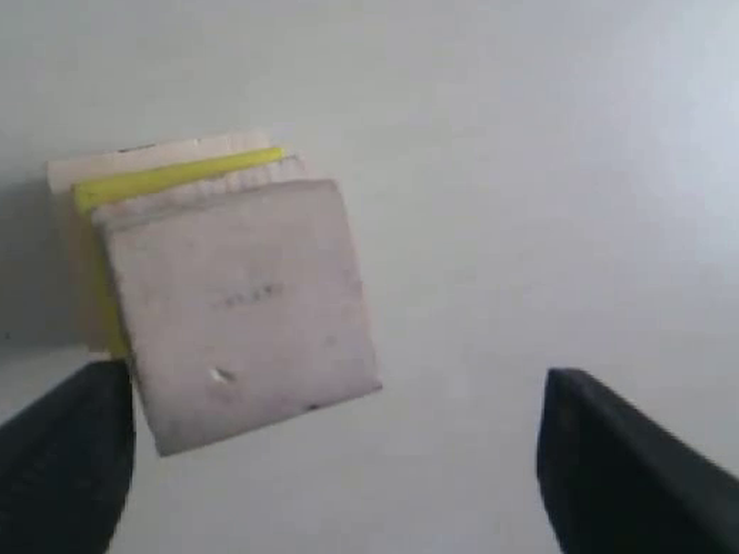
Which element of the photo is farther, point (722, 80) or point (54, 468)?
point (722, 80)

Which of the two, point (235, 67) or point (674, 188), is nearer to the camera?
point (235, 67)

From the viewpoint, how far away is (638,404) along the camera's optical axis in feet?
1.39

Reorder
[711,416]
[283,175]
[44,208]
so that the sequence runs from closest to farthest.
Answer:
[283,175] < [44,208] < [711,416]

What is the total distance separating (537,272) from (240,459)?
0.612ft

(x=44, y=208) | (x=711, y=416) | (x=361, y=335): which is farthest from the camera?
(x=711, y=416)

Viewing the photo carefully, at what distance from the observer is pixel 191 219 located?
0.363ft

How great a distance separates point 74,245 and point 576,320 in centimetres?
27.5

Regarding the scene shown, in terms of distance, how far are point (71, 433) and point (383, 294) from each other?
0.28m

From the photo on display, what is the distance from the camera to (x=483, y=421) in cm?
39.1

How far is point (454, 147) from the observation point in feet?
1.21

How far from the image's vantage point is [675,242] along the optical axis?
1.376 ft

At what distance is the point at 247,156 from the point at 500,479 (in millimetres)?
262

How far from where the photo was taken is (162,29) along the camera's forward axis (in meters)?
0.32

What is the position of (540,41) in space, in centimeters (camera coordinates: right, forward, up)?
(9.3, 37.8, 12.8)

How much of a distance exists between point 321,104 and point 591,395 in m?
0.26

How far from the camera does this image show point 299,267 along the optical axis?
0.12 meters

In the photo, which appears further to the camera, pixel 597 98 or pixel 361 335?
pixel 597 98

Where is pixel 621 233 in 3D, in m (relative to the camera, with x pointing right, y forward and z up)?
(0.144, 0.407, 0.025)

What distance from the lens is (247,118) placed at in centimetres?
33.2

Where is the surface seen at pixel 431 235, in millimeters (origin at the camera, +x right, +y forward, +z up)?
(33, 370, 22)

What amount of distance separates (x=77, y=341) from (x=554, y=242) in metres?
0.25

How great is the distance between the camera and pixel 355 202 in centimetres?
35.4
